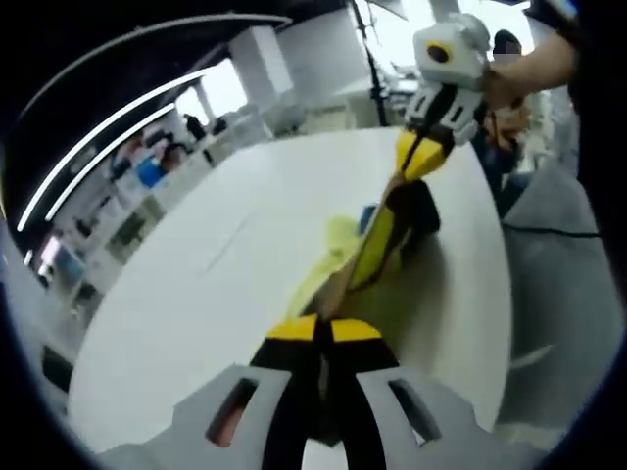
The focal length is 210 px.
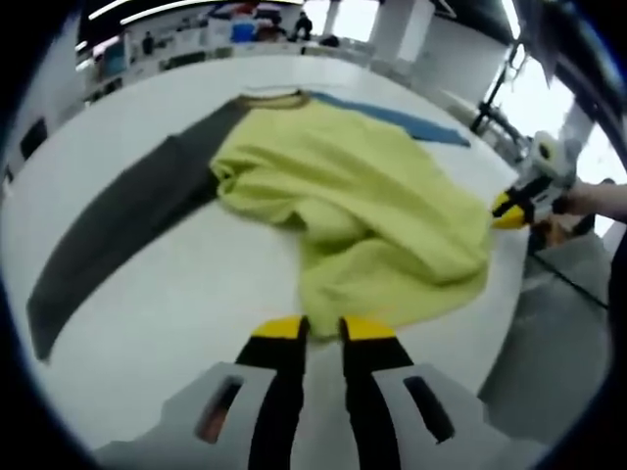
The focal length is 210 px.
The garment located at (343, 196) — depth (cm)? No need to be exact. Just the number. 17
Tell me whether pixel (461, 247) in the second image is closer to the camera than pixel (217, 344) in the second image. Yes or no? No
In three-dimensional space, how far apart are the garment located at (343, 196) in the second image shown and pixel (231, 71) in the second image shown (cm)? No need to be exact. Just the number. 59
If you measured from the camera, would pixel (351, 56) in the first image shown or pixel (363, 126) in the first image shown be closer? pixel (363, 126) in the first image shown
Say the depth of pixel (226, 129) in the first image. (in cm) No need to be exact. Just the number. 254
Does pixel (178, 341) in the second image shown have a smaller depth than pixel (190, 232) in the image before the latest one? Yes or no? Yes
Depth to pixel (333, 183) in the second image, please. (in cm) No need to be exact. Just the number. 18
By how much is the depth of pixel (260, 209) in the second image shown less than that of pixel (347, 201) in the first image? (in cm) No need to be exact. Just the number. 30
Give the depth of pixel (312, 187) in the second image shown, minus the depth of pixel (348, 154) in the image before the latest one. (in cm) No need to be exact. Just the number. -46
